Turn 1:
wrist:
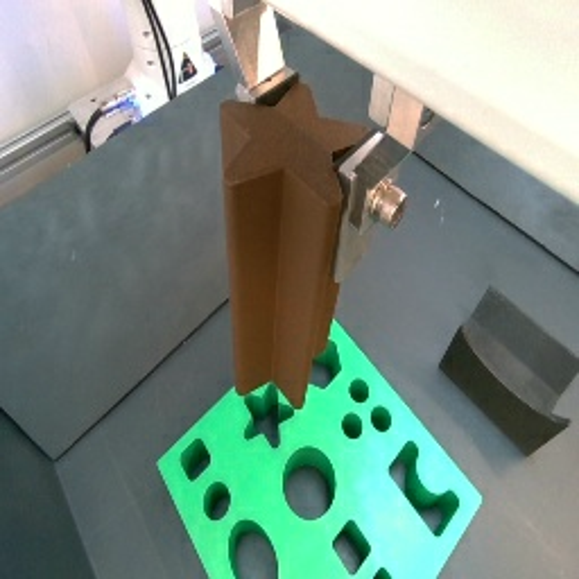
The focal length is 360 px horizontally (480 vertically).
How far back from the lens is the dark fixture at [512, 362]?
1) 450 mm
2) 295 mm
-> 1
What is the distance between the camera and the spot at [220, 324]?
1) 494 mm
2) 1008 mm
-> 1
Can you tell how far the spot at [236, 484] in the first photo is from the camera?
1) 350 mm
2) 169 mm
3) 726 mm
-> 1
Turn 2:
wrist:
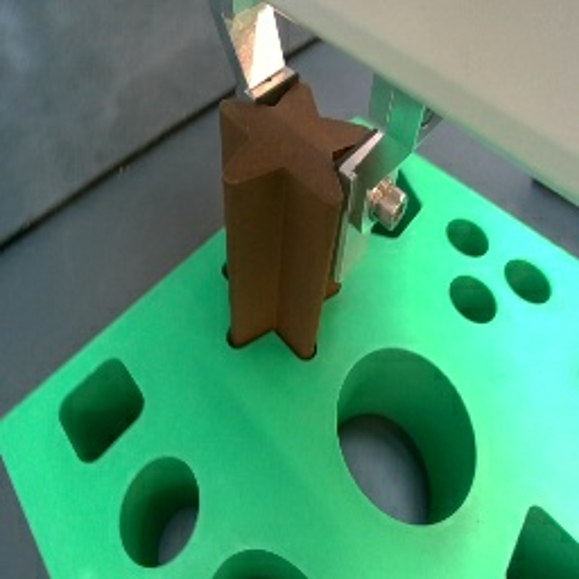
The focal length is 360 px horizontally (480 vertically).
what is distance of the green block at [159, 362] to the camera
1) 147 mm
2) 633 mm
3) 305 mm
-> 1
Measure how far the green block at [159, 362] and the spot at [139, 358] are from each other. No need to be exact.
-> 9 mm
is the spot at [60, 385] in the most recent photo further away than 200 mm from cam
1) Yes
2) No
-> 2
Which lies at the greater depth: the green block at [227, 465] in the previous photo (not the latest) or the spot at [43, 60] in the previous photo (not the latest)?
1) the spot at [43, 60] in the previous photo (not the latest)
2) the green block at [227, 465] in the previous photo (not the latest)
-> 1
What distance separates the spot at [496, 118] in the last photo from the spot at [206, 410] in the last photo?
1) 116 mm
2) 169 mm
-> 1
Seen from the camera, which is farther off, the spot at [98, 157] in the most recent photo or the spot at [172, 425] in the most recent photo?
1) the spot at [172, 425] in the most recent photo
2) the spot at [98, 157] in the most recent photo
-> 2
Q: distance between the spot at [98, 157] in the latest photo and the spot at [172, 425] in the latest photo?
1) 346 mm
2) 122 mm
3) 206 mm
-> 3
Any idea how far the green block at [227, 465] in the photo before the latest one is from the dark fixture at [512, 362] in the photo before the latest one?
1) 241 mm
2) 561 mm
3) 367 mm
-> 3
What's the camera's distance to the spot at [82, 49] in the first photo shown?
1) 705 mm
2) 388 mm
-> 1
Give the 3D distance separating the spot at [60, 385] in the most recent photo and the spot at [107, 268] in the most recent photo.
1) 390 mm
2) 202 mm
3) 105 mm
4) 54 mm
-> 3
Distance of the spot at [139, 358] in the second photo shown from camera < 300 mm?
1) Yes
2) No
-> 1
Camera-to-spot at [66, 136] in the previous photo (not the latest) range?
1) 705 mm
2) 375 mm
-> 1
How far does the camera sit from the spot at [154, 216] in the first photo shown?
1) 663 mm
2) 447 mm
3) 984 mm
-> 2
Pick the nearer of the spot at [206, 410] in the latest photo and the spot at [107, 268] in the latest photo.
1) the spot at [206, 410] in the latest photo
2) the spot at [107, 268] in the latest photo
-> 1
